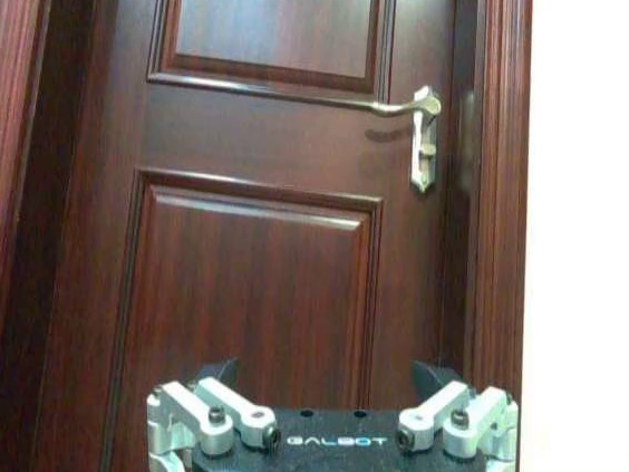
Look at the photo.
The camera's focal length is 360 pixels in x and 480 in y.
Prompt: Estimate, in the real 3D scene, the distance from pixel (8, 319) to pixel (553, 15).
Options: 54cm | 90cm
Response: 90cm

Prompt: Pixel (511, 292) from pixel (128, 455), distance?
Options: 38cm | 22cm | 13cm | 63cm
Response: 63cm

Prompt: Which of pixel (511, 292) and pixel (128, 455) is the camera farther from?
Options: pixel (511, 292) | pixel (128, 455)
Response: pixel (128, 455)

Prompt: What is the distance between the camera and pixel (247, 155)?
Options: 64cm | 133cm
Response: 64cm

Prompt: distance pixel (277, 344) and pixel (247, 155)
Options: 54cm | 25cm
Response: 25cm

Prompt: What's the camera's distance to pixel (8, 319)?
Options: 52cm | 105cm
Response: 52cm

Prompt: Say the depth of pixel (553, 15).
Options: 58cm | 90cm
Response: 58cm

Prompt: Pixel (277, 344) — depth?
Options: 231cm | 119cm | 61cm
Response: 61cm

